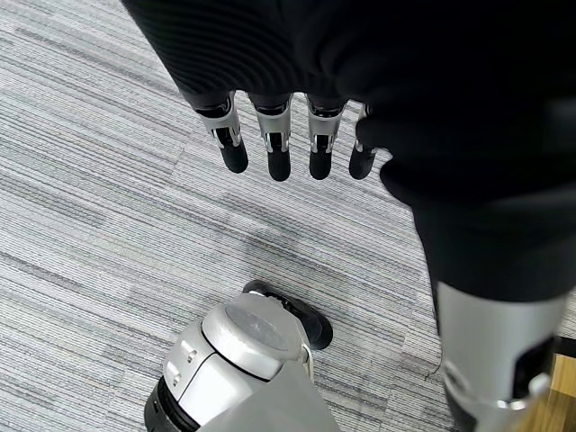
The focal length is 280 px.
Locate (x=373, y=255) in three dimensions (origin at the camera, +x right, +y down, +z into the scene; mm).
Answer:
(156, 45, 551)

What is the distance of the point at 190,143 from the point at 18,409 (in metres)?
0.549

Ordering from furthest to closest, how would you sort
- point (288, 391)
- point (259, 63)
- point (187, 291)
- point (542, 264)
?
point (187, 291) > point (288, 391) > point (259, 63) > point (542, 264)

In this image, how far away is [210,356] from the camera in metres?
0.194

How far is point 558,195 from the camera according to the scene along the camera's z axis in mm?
48

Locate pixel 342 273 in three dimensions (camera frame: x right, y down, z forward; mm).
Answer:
(92, 79, 540)

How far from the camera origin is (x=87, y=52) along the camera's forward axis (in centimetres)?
54.0

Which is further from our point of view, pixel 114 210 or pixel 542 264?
pixel 114 210

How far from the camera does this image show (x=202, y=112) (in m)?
0.125

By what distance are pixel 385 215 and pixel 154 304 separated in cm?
46.6

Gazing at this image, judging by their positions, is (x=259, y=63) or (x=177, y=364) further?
(x=177, y=364)

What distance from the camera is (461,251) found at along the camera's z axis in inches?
2.38

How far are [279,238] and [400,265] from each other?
24.3 centimetres

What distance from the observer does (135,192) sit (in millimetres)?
521

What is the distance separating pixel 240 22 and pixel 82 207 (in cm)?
58.0

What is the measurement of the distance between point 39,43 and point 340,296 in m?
0.752

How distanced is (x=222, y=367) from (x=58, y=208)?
50.8 centimetres

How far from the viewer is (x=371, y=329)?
532 mm

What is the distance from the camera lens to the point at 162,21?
67 millimetres

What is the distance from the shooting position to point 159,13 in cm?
6.6

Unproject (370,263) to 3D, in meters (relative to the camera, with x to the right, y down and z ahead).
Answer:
(0.148, 0.061, 0.548)

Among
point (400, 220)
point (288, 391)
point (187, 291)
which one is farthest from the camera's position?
point (400, 220)
